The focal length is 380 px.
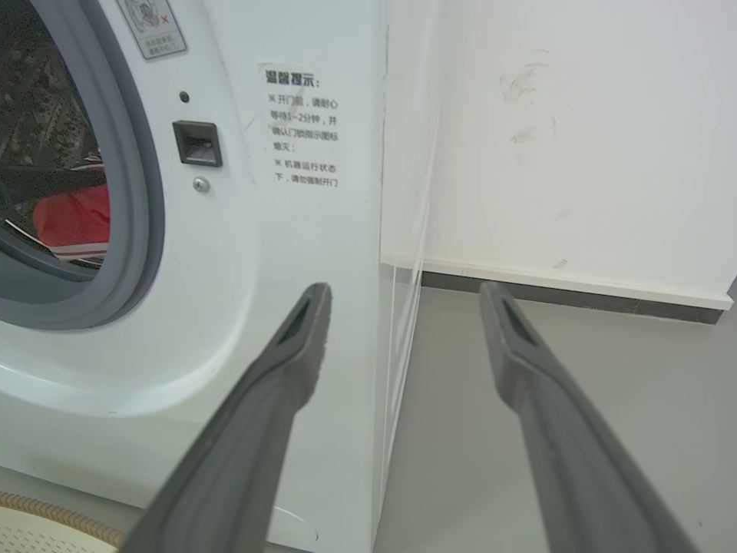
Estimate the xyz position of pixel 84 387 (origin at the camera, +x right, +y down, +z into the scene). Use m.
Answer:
(-0.260, 0.101, 0.358)

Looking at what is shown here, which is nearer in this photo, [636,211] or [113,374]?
[113,374]

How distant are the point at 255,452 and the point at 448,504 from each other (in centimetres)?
52.8

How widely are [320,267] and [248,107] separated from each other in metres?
0.080

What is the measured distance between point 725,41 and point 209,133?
2.582 ft

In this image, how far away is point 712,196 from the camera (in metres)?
0.645

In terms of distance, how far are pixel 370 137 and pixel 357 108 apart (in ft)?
0.040

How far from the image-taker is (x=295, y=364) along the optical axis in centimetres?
8.3

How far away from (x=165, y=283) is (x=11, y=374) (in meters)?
0.247

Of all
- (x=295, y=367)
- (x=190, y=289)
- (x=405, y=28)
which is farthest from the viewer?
(x=190, y=289)

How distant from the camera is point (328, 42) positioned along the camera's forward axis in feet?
0.462

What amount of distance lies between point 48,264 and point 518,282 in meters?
0.789

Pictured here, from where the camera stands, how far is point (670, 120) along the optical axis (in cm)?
60.4

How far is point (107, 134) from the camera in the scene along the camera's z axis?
203 millimetres

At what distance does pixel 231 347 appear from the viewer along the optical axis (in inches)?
9.91

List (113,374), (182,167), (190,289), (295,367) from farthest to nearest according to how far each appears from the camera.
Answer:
(113,374) > (190,289) > (182,167) > (295,367)

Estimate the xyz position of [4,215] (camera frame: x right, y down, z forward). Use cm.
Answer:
(-37.2, -6.3, 39.8)

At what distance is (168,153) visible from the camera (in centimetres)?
20.7

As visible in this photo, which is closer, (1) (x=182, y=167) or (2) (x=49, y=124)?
(1) (x=182, y=167)

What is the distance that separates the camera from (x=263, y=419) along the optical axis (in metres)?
0.070

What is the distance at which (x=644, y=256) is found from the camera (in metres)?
0.736

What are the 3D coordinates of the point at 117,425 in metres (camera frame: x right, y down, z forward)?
(-0.222, 0.132, 0.345)

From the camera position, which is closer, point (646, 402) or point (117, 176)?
point (117, 176)
